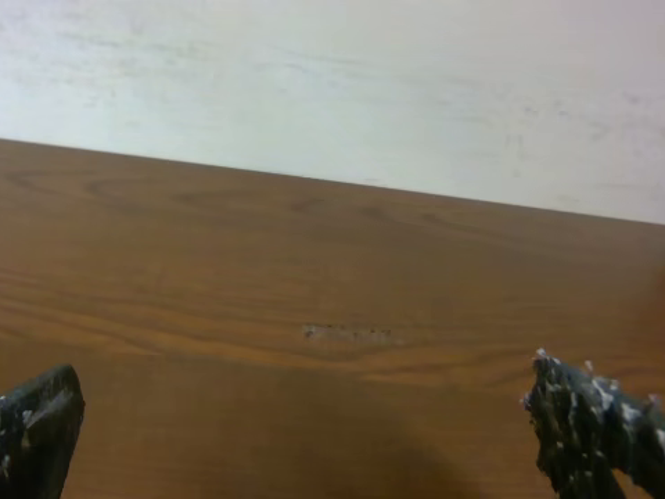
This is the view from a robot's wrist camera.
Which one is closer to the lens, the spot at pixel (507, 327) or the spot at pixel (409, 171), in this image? the spot at pixel (507, 327)
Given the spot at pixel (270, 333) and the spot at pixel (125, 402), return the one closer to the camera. the spot at pixel (125, 402)
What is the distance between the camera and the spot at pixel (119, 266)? 14.8 inches
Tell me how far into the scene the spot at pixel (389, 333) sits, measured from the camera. 14.2 inches
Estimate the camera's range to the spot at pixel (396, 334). 14.2 inches
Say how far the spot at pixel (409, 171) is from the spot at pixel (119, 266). 14.5 inches
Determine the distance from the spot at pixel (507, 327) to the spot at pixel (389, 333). 4.2 inches
